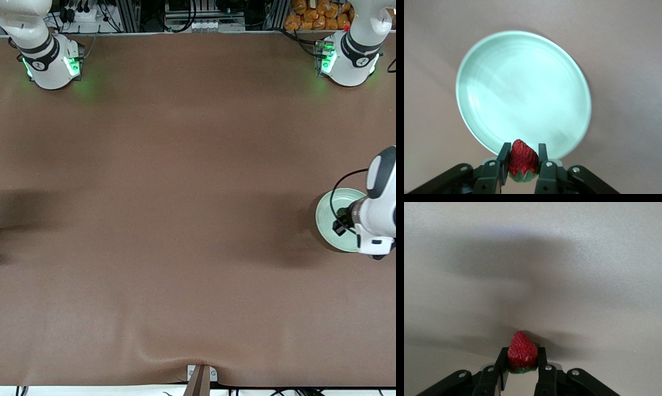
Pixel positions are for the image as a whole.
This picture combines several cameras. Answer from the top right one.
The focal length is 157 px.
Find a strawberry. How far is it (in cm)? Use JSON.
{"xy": [522, 157], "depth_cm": 13.6}
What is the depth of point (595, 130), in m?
0.235
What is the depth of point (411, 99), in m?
0.308
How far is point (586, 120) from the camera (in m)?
0.203
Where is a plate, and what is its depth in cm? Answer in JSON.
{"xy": [484, 64], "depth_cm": 23.2}
